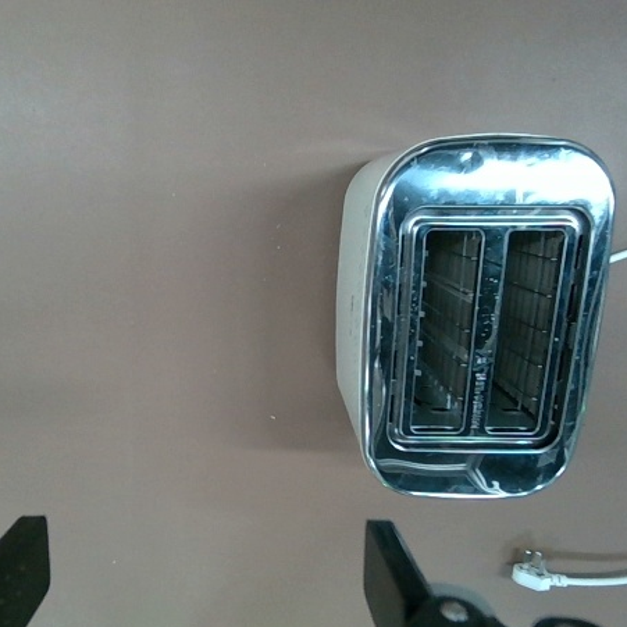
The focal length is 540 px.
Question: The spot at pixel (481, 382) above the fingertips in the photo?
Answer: yes

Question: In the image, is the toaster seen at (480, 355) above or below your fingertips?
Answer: above

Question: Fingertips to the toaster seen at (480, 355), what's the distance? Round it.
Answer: 26 cm

